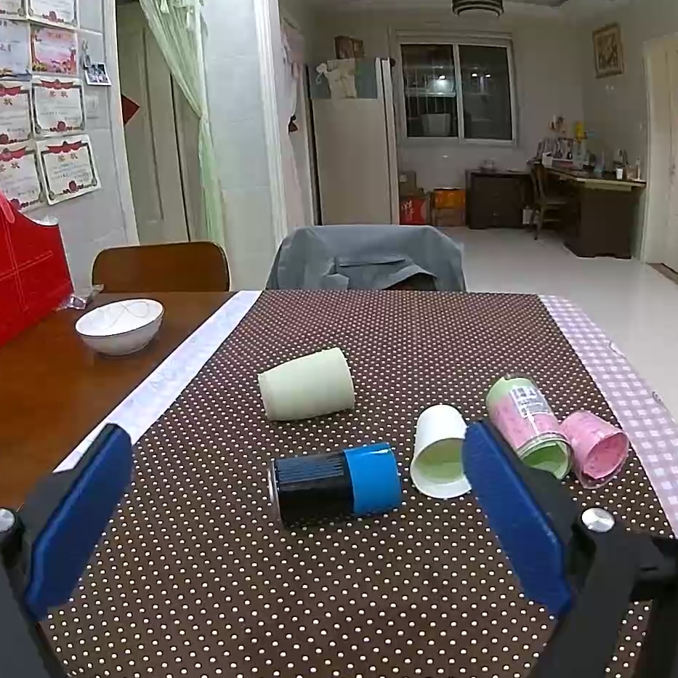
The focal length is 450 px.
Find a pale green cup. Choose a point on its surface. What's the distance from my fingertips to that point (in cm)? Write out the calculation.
Where the fingertips would meet: at (291, 423), depth ≈ 13.1 cm
Pale green cup: at (307, 383), depth ≈ 52.7 cm
Forward = object depth − fingertip depth = 52.7 − 13.1 = 39.6 cm
Right of the fingertips ≈ 1.8 cm
Down from the fingertips ≈ 5.6 cm
Total distance = √(forward² + right² + down²) = √(39.6² + 1.8² + 5.6²) = 40.0 cm
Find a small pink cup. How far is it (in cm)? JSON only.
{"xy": [594, 448], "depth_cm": 35.0}
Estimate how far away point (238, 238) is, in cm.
269.8
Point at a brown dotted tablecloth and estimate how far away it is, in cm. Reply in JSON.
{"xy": [292, 590], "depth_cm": 31.3}
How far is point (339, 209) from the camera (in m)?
4.18
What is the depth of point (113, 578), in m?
0.32
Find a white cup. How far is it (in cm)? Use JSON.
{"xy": [439, 452], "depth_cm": 39.5}
